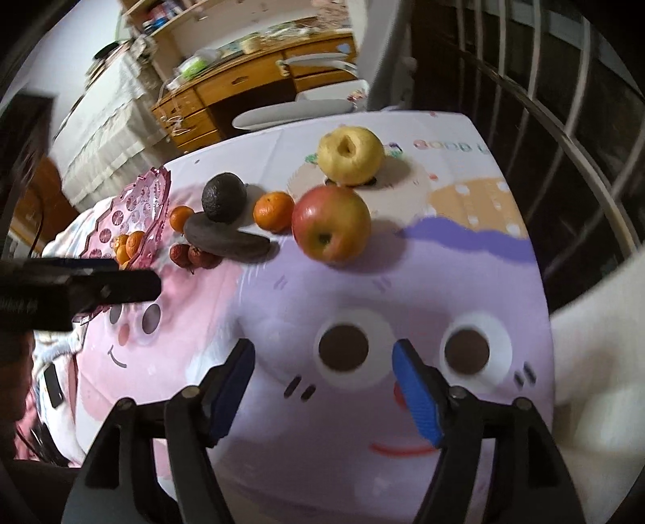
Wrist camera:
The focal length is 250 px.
I want to know how far point column 382, row 322 is from the camera. No need to be exact.
192 mm
Does the red apple at column 331, row 221 sit beyond the 380 mm mark from the camera?
No
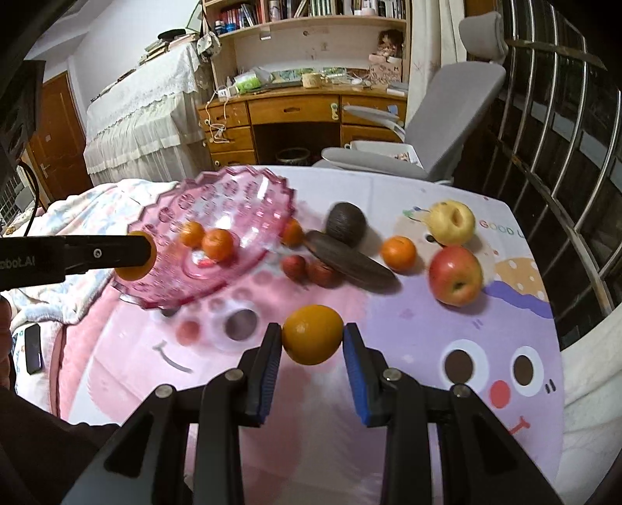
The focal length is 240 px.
I want to know how far the red apple at column 455, row 275 is from the camera. No need to be exact.
217 mm
Does point column 310, row 172 sit beyond the 800 mm mark from the camera?
No
